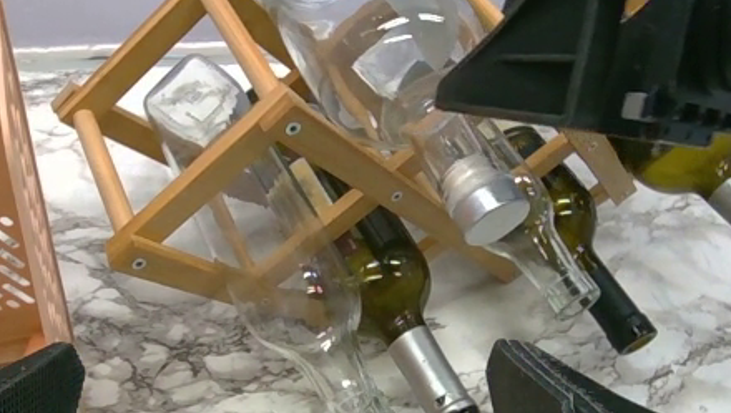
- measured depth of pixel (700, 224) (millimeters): 699
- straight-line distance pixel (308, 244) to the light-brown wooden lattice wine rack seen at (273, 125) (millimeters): 75
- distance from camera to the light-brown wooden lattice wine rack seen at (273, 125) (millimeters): 332
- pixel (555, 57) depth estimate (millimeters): 275
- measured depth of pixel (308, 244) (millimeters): 379
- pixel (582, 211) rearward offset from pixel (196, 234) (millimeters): 144
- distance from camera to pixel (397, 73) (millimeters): 356
